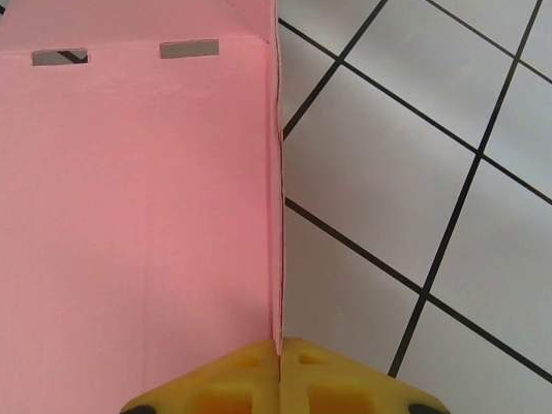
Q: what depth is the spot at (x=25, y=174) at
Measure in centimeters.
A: 13.7
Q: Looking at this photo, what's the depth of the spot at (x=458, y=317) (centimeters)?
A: 19.6
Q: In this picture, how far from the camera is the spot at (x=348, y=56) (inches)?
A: 9.7
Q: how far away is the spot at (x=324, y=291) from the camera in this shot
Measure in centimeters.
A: 18.3
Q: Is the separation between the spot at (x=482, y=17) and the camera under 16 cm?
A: No
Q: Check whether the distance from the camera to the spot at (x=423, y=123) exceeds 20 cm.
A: Yes
